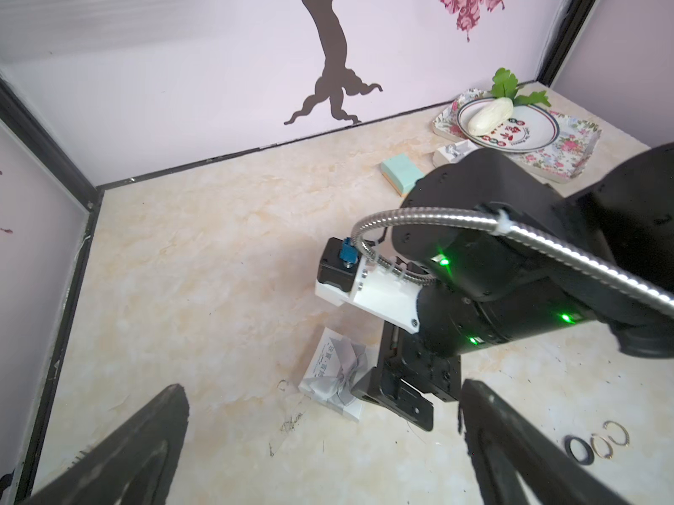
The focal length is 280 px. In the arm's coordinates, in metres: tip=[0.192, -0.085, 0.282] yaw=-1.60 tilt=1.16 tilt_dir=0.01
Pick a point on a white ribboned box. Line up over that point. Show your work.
White ribboned box: pixel (343, 360)
Going straight down, the gripper lands at: (340, 463)
Offset right in the picture ≈ 0.008 m
Offset up in the picture ≈ 0.088 m
Picture right, in the arm's axes = (cos(yaw), sin(yaw)) = (cos(-1.60), sin(-1.60)) = (-0.029, -1.000)
Picture up, in the arm's axes = (-sin(yaw), cos(yaw)) = (1.000, -0.029)
Move = offset right × picture right + offset up × picture up = 0.008 × (-0.029, -1.000) + 0.088 × (1.000, -0.029) = (0.088, -0.011) m
New position = tip + move = (0.192, -0.085) + (0.088, -0.011) = (0.280, -0.096) m
Length of the move = √(0.088² + (-0.011)²) = 0.089 m
Lined up already (within 0.02 m)? 0.089 ≥ 0.02, so no
